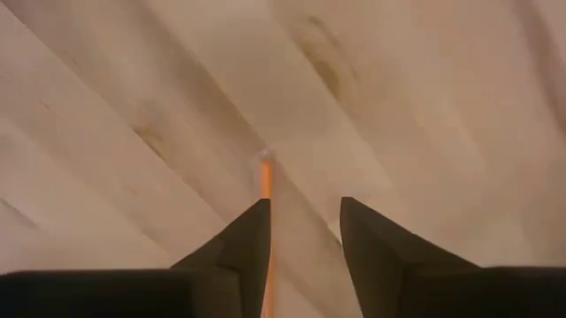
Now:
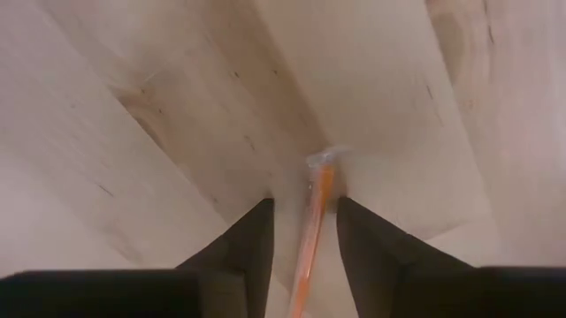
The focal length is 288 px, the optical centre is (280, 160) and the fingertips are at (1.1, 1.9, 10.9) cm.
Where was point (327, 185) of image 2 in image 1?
[269, 173]
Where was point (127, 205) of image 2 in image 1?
[146, 200]
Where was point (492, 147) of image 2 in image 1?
[377, 138]
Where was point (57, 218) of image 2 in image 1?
[103, 212]
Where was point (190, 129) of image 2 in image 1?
[179, 146]
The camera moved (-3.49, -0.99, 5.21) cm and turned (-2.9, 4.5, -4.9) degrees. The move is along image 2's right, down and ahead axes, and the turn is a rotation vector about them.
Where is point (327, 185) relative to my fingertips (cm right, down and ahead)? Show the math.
Same point in image 1: (269, 173)
Lens distortion: small
Corrected for the turn = (269, 173) rotated by (2.9, -4.5, 4.9) degrees = (246, 156)
Shift in x = 246 − 327 = -81 px
Pixels from centre = 246 − 280 = -34 px
Depth = (focal length × move right − pixels from centre × move ahead) ÷ shift = (288 × (-3.49) − (-34) × 5.21) ÷ (-81) = (-1005.12 − (-177.14)) ÷ (-81) = -827.98 ÷ (-81) = 10.2 cm
Right of the camera = (x − centre x) × depth ÷ focal length = (327 − 280) × 10.2 ÷ 288 = 1.7 cm
Down from the camera = (y − centre y) × depth ÷ focal length = (185 − 160) × 10.2 ÷ 288 = 0.9 cm
Offset = (right, down, depth) − fingertips = (1.7, 0.9, 10.2) − (1.1, 1.9, 10.9) = (0.6, -1.0, -0.7) cm
Is that point where the fingertips would close? maybe
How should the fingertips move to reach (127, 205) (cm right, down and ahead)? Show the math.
Same point in image 1: (146, 200)
Lens distortion: small
Corrected for the turn = (146, 200) rotated by (2.9, -4.5, 4.9) degrees = (116, 174)
Shift in y = 174 − 205 = -31 px
Pixels from centre = 174 − 160 = 14 px
Depth = (focal length × move down − pixels from centre × move ahead) ÷ shift = (288 × (-0.99) − 14 × 5.21) ÷ (-31) = (-285.12 − 72.94) ÷ (-31) = -358.06 ÷ (-31) = 11.6 cm
Right of the camera = (x − centre x) × depth ÷ focal length = (127 − 280) × 11.6 ÷ 288 = -6.2 cm
Down from the camera = (y − centre y) × depth ÷ focal length = (205 − 160) × 11.6 ÷ 288 = 1.8 cm
Offset = (right, down, depth) − fingertips = (-6.2, 1.8, 11.6) − (1.1, 1.9, 10.9) = (-7.3, -0.1, 0.7) cm
Is that point where the fingertips would close? no
